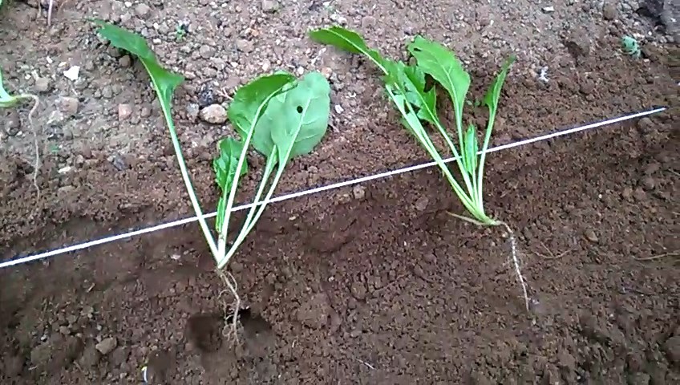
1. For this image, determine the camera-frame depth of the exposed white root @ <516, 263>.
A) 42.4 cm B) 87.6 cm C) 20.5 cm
B
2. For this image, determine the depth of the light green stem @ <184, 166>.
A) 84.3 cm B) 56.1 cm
A
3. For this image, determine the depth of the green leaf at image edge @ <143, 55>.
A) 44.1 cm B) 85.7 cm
B
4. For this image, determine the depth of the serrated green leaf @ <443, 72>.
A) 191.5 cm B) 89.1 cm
B
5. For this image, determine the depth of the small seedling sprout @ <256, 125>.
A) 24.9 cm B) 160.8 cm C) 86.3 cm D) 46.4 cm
C
